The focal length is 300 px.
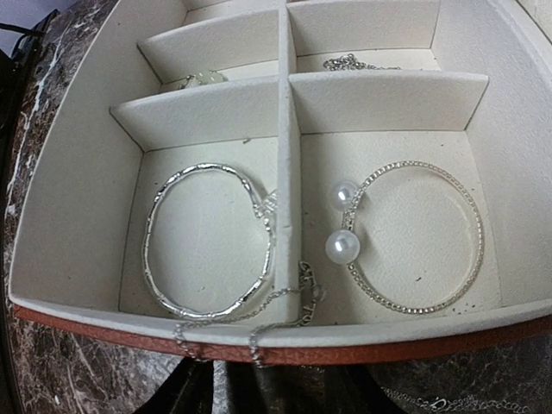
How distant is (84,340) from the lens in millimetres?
120

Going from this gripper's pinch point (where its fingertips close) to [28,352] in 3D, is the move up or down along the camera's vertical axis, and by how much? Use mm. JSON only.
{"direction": "down", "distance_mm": 36}

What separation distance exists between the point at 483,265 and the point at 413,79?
7.4 centimetres

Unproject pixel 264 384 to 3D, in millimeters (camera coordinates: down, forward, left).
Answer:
(66, 97, 1)

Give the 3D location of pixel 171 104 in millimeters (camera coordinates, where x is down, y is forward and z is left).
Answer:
(-41, 110, 39)

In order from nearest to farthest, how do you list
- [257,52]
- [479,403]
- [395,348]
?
[395,348]
[479,403]
[257,52]

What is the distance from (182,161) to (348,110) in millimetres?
79

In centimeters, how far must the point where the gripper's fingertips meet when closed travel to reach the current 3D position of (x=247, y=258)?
3.9

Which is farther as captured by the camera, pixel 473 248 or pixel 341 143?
pixel 341 143

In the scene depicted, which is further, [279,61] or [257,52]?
[257,52]

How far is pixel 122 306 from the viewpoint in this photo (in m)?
0.117

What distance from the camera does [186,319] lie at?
11.0cm

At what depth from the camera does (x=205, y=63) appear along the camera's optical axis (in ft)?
0.476

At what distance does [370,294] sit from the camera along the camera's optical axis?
3.87 inches

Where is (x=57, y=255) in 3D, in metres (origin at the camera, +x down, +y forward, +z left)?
(0.017, 0.086, 0.075)

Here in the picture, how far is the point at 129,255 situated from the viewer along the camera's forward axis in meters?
0.126

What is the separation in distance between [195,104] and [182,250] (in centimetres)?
6.0

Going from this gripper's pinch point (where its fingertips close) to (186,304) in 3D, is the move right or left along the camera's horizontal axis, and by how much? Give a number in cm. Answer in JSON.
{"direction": "left", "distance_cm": 3.3}

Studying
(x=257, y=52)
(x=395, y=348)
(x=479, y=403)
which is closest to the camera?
(x=395, y=348)

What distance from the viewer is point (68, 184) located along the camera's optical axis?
0.093 metres

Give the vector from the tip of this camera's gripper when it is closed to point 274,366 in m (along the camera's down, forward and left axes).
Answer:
(0.007, 0.006, -0.002)

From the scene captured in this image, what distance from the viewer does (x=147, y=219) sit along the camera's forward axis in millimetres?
130

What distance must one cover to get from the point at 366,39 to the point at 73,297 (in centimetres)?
17.7

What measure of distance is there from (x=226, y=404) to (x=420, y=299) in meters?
0.083

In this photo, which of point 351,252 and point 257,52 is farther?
point 257,52

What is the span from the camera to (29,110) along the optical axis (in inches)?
8.42

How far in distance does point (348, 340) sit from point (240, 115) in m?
0.093
